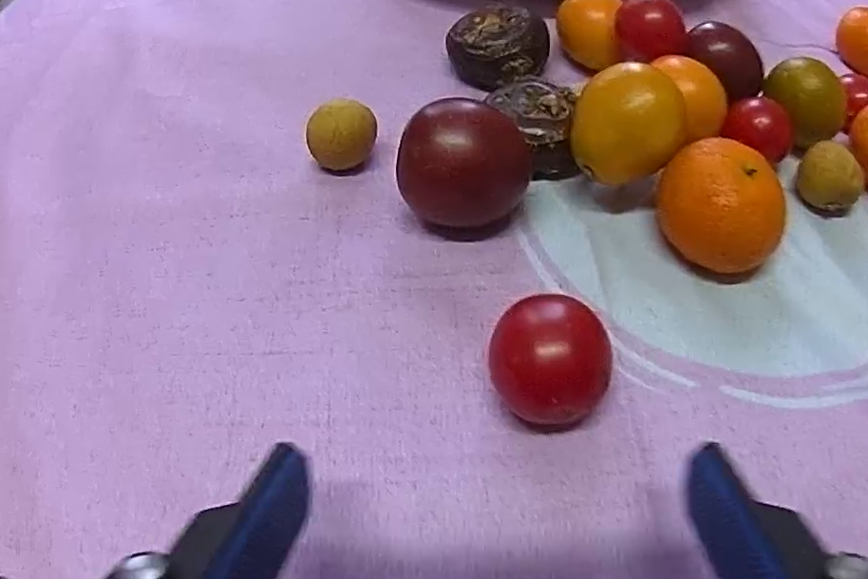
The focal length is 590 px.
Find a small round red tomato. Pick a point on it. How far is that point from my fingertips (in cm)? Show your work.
Where the fingertips would meet: at (495, 454), depth ~ 13.1 cm
Small round red tomato: at (550, 359), depth ~ 13.3 cm
Forward = object depth - fingertip depth = 13.3 - 13.1 = 0.2 cm
Right of the fingertips ~ 1.3 cm
Down from the fingertips ~ -2.2 cm
Total distance = sqrt(forward**2 + right**2 + down**2) = sqrt(0.2**2 + 1.3**2 + (-2.2)**2) = 2.6 cm
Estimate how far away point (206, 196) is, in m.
0.192
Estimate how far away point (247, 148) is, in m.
0.207
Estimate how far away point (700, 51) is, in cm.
20.9
